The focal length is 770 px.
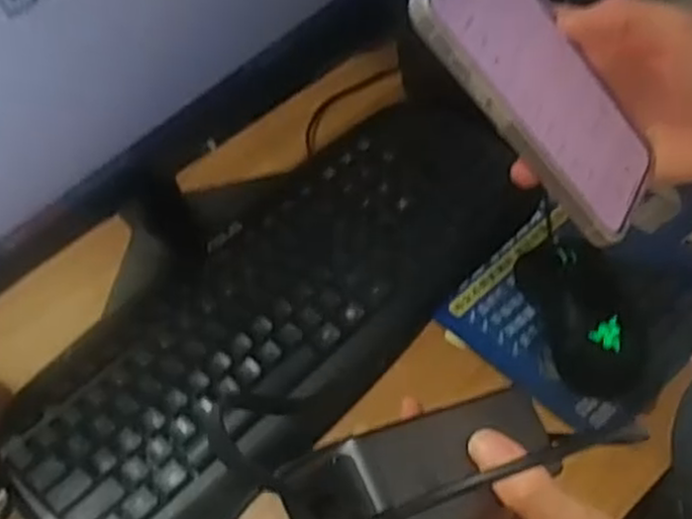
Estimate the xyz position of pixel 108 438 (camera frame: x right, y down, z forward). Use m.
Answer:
(-0.149, 0.115, 0.495)

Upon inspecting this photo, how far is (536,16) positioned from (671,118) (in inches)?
3.49

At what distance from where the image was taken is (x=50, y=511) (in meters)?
0.47

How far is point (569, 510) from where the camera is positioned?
11.86 inches

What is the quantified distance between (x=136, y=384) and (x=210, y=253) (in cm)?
10.9

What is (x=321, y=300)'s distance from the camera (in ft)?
1.79

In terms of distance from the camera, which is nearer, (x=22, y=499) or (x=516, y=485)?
(x=516, y=485)

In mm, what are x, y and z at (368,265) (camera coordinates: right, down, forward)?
(18, 7, 561)

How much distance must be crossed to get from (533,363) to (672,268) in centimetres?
12.9

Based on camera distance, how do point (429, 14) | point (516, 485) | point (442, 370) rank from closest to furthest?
point (516, 485) < point (429, 14) < point (442, 370)

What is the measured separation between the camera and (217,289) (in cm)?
55.5

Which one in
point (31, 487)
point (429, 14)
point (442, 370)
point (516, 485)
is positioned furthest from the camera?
point (442, 370)

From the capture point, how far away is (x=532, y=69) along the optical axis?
14.47 inches

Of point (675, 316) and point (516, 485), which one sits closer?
point (516, 485)

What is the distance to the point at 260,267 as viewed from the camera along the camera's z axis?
561mm

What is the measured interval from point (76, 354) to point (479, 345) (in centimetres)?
27.5

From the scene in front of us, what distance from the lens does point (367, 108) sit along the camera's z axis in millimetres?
677

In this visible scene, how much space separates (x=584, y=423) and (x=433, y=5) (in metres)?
0.28

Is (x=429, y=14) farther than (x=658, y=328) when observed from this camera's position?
No

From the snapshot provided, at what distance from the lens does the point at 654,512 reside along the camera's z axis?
1.529ft

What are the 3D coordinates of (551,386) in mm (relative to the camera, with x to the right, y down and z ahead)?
(141, 87, 507)

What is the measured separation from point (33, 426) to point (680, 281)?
0.45 meters

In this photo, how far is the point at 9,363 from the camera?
58.7 centimetres
